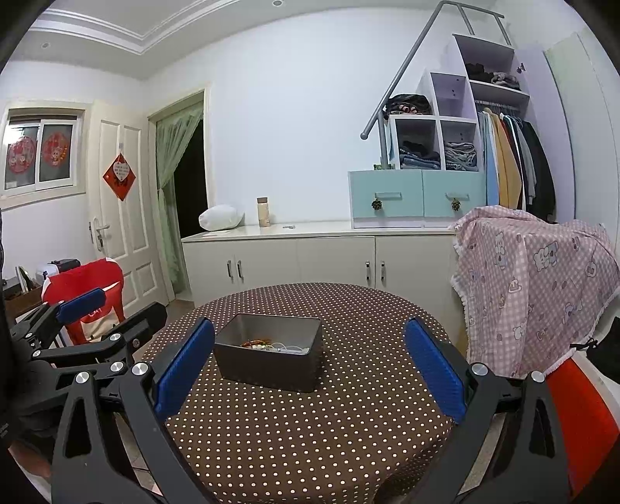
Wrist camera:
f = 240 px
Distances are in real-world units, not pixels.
1. How far is it from pixel 317,225 over to pixel 216,191?
Roughly 88.2 cm
2. Camera distance of pixel 279,441?
Roughly 20.1 cm
3. Do you think pixel 321,355 or pixel 216,191 is closer to the camera?
Pixel 321,355
4. Let me know the depth of pixel 317,225.
Roughly 143.0 cm
